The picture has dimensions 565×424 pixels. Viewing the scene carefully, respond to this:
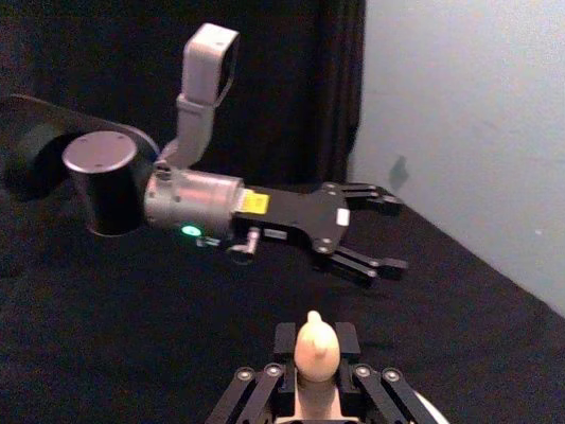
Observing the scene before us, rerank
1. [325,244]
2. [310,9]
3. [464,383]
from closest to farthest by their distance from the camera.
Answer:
[325,244] → [464,383] → [310,9]

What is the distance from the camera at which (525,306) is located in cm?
47.4

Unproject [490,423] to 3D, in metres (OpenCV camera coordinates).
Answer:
(0.168, 0.171, 0.333)

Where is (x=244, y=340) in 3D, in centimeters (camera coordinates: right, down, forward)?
(-3.7, 12.6, 41.2)

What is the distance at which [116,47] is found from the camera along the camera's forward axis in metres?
0.798

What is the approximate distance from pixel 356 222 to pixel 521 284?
26.5 cm

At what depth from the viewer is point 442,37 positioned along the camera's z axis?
64.8cm

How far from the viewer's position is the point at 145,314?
439 millimetres

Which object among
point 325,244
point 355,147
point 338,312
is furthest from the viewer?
point 355,147

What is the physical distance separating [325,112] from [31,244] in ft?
2.274

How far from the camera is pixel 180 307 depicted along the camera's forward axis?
0.456 meters

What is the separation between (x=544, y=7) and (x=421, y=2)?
26.8 cm

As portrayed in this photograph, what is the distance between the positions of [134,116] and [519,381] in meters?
0.789

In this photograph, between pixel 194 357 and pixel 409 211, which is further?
pixel 409 211

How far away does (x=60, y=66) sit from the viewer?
0.779 metres

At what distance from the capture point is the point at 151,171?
14.78 inches

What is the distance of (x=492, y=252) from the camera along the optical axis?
57.4cm

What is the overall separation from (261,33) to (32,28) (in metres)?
0.425

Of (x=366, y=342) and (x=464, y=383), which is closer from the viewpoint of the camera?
(x=464, y=383)

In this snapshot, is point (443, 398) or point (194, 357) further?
point (194, 357)

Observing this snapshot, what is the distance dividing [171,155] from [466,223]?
0.473 m

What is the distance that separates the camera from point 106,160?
350mm

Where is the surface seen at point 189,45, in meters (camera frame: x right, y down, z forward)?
(-0.058, -0.104, 0.260)
